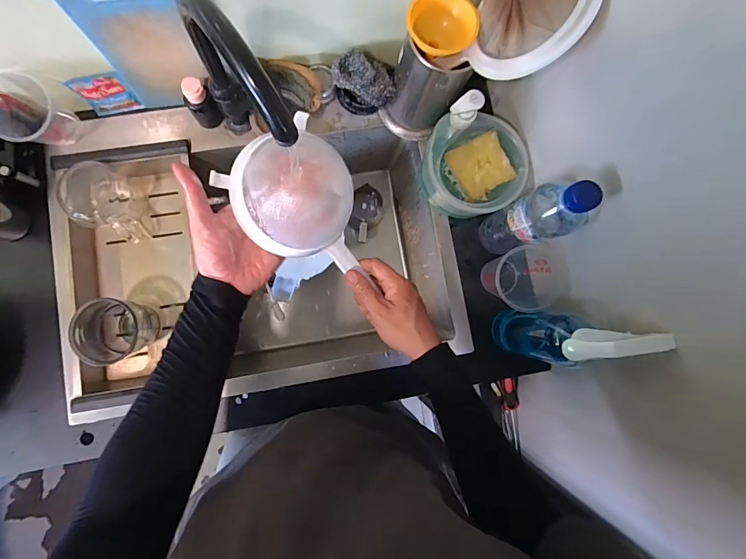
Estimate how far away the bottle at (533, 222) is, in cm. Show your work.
Edge pixels: (478, 233), (603, 195)
Actual size ≈ 16.5 cm
Size in the image = √((603 - 478)² + (233 - 195)²) = 131 px
Focal length ≈ 390 px
Distance from the camera = focal length · actual size / size in the image = 390 · 16.5 / 131 = 49.1 cm
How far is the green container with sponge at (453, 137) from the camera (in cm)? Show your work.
Edge pixels: (421, 165), (531, 166)
Actual size ≈ 16.3 cm
Size in the image = √((531 - 421)² + (166 - 165)²) = 110 px
Distance from the camera = focal length · actual size / size in the image = 390 · 16.3 / 110 = 57.8 cm
